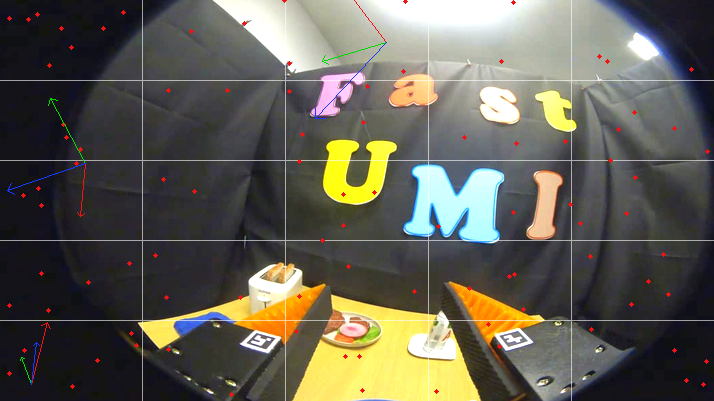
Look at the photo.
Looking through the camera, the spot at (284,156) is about 42.8 inches away.
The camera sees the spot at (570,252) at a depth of 20.9 inches.
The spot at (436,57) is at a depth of 68.7 inches.
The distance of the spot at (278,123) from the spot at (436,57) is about 73.0 inches.
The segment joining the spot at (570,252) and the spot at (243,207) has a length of 60.8 inches.
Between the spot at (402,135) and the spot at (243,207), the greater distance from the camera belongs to the spot at (243,207).
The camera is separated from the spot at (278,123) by 44.5 inches.
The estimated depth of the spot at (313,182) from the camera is 39.4 inches.
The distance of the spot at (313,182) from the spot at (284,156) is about 10.0 inches.
